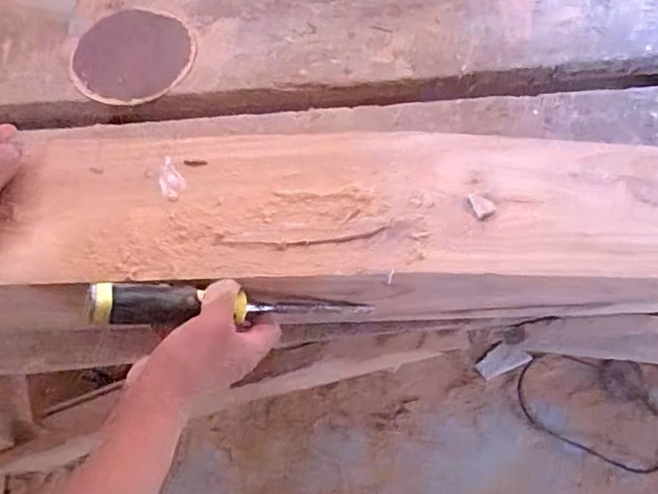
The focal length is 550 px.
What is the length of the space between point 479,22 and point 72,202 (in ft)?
1.940

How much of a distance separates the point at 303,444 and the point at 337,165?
851mm

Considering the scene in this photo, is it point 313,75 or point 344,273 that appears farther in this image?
point 313,75

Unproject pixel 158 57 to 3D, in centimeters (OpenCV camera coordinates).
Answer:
(-23.6, -26.3, 78.3)

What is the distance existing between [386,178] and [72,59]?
551 millimetres

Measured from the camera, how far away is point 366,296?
52.3cm

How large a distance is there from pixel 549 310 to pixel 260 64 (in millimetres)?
502

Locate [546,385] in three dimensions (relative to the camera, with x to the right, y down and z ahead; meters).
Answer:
(0.490, 0.311, 1.213)

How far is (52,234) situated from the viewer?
0.510 metres

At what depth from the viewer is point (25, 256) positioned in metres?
0.498

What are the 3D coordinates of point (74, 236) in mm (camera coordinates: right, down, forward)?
(-226, -9, 508)

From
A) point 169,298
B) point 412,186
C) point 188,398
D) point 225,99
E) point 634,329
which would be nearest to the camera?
point 188,398

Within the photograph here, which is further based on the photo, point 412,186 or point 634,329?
point 634,329

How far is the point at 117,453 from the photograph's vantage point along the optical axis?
370 millimetres

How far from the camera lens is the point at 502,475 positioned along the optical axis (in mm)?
1160

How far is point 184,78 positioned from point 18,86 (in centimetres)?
22.6

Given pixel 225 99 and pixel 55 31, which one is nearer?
pixel 225 99

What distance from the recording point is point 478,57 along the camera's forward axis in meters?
0.759

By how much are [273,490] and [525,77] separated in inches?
36.87

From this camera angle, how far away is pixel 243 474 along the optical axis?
118.4 cm

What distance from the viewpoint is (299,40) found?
2.613 ft

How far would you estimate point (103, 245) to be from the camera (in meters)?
0.502

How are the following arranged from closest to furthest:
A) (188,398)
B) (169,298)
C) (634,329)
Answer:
(188,398), (169,298), (634,329)
